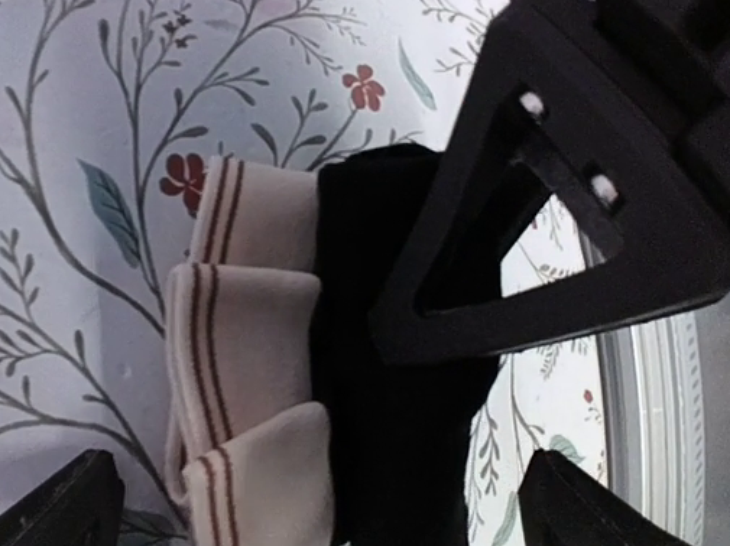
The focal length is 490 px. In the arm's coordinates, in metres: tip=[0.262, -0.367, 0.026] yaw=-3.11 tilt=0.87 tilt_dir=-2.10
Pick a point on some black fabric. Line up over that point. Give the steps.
Black fabric: at (399, 419)
Where the gripper would land: (303, 478)
Offset right in the image ≈ 0.020 m
Offset up in the image ≈ 0.012 m
Image right, in the arm's axes = (cos(yaw), sin(yaw)) = (cos(-3.11), sin(-3.11)) = (-1.000, -0.032)
Image up, in the arm's axes = (-sin(yaw), cos(yaw)) = (0.032, -1.000)
Move = offset right * image right + offset up * image up = 0.020 * (-1.000, -0.032) + 0.012 * (0.032, -1.000) = (-0.020, -0.013) m
Goal = tip + move = (0.262, -0.367) + (-0.020, -0.013) = (0.242, -0.380) m
Distance to move = sqrt((-0.020)^2 + (-0.013)^2) = 0.024 m
Lined up to begin with (within 0.02 m)? 0.024 >= 0.02, so no
